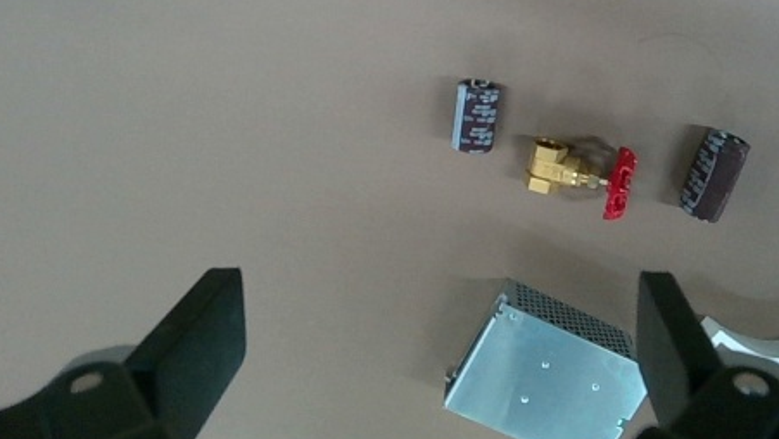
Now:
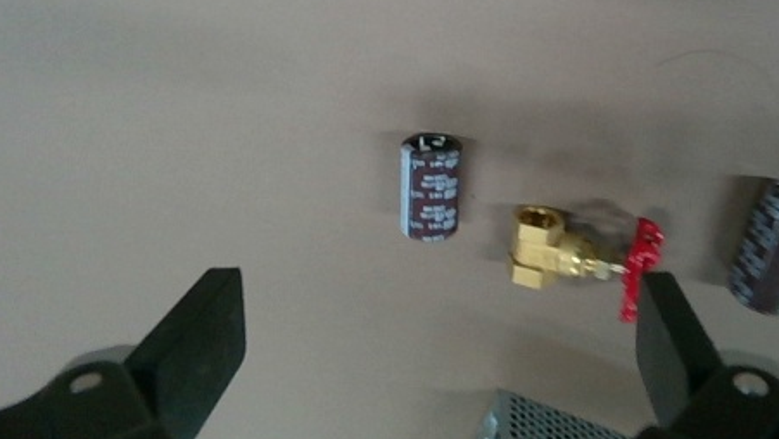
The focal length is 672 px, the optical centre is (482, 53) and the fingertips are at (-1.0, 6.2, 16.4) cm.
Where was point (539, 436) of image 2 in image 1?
[537, 314]
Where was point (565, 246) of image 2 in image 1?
[568, 164]
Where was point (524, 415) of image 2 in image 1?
[526, 299]
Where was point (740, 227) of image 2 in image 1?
[689, 161]
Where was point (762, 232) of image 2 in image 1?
[705, 162]
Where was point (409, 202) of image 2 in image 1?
[462, 124]
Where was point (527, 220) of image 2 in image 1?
[542, 144]
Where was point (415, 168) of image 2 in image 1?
[468, 99]
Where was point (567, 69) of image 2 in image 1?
[576, 40]
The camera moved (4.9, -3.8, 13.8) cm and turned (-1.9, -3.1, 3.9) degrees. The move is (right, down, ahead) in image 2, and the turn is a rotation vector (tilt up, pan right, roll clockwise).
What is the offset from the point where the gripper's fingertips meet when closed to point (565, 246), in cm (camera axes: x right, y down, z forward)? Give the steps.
Same point in image 1: (568, 164)
Lens distortion: small
Without the rotation = (568, 164) rotated by (1.9, 3.1, -3.9) degrees = (611, 135)
Parallax in y = 135 - 246 = -111 px
Pixels from centre = 135 - 53 = 82 px
Depth = (focal length * move down - pixels from centre * move ahead) / parallax = (672 * (-3.8) - 82 * 13.8) / (-111) = (-2553.6 - 1131.6) / (-111) = -3685.2 / (-111) = 33.2 cm
Right of the camera = (x - centre x) * depth / focal length = (565 - 482) * 33.2 / 672 = 4.1 cm
Down from the camera = (y - centre y) * depth / focal length = (246 - 53) * 33.2 / 672 = 9.5 cm
From the fingertips = (right, down, depth) - fingertips = (4.1, 9.5, 33.2) - (-1.0, 6.2, 16.4) = (5.1, 3.3, 16.8) cm
Between the fingers? no
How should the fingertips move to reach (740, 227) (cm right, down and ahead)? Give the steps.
Same point in image 1: (689, 161)
Lens distortion: small
Without the rotation = (689, 161) rotated by (1.9, 3.1, -3.9) degrees = (735, 124)
Parallax in y = 124 - 227 = -103 px
Pixels from centre = 124 - 53 = 71 px
Depth = (focal length * move down - pixels from centre * move ahead) / parallax = (672 * (-3.8) - 71 * 13.8) / (-103) = (-2553.6 - 979.8) / (-103) = -3533.4 / (-103) = 34.3 cm
Right of the camera = (x - centre x) * depth / focal length = (740 - 482) * 34.3 / 672 = 13.2 cm
Down from the camera = (y - centre y) * depth / focal length = (227 - 53) * 34.3 / 672 = 8.9 cm
From the fingertips = (right, down, depth) - fingertips = (13.2, 8.9, 34.3) - (-1.0, 6.2, 16.4) = (14.2, 2.7, 17.9) cm
Between the fingers? no
